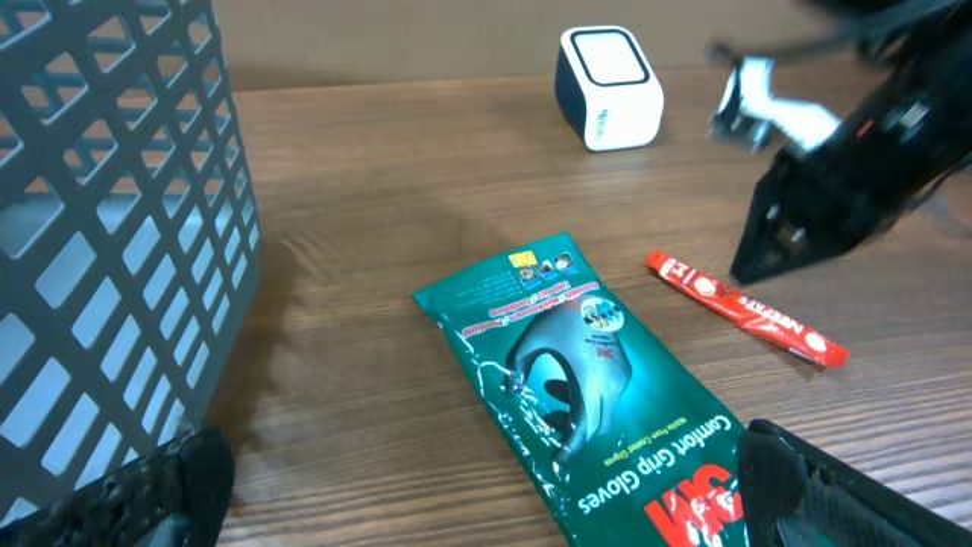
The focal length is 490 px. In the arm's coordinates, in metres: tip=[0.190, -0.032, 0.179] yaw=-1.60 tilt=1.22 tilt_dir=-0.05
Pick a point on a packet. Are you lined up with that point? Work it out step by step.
Packet: pixel (623, 435)
Where the gripper would land, going straight down: below the picture
Offset right in the picture ≈ 0.087 m
Offset up in the picture ≈ 0.090 m
Picture right, in the arm's axes = (cos(yaw), sin(yaw)) = (cos(-1.60), sin(-1.60)) = (-0.029, -1.000)
Picture up, in the arm's axes = (-sin(yaw), cos(yaw)) = (1.000, -0.029)
Move = offset right × picture right + offset up × picture up = 0.087 × (-0.029, -1.000) + 0.090 × (1.000, -0.029) = (0.087, -0.090) m
New position = tip + move = (0.190, -0.032) + (0.087, -0.090) = (0.277, -0.122) m
Length of the move = √(0.087² + (-0.090)²) = 0.125 m
Lined up (within 0.02 m)? 0.125 ≥ 0.02, so no
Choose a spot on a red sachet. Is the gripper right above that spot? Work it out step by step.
Red sachet: pixel (770, 325)
Where the gripper would land, going straight down: below the picture
Offset right in the picture ≈ 0.215 m
Offset up in the picture ≈ 0.179 m
Picture right, in the arm's axes = (cos(yaw), sin(yaw)) = (cos(-1.60), sin(-1.60)) = (-0.029, -1.000)
Picture up, in the arm's axes = (-sin(yaw), cos(yaw)) = (1.000, -0.029)
Move = offset right × picture right + offset up × picture up = 0.215 × (-0.029, -1.000) + 0.179 × (1.000, -0.029) = (0.173, -0.220) m
New position = tip + move = (0.190, -0.032) + (0.173, -0.220) = (0.363, -0.252) m
Length of the move = √(0.173² + (-0.220)²) = 0.280 m
Lined up (within 0.02 m)? 0.280 ≥ 0.02, so no
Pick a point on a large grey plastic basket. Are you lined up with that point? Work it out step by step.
Large grey plastic basket: pixel (129, 227)
Where the gripper would land, going straight down: below the picture
Offset right in the picture ≈ -0.140 m
Offset up in the picture ≈ 0.106 m
Picture right, in the arm's axes = (cos(yaw), sin(yaw)) = (cos(-1.60), sin(-1.60)) = (-0.029, -1.000)
Picture up, in the arm's axes = (-sin(yaw), cos(yaw)) = (1.000, -0.029)
Move = offset right × picture right + offset up × picture up = -0.140 × (-0.029, -1.000) + 0.106 × (1.000, -0.029) = (0.110, 0.137) m
New position = tip + move = (0.190, -0.032) + (0.110, 0.137) = (0.300, 0.105) m
Length of the move = √(0.110² + 0.137²) = 0.176 m
Lined up (within 0.02 m)? 0.176 ≥ 0.02, so no
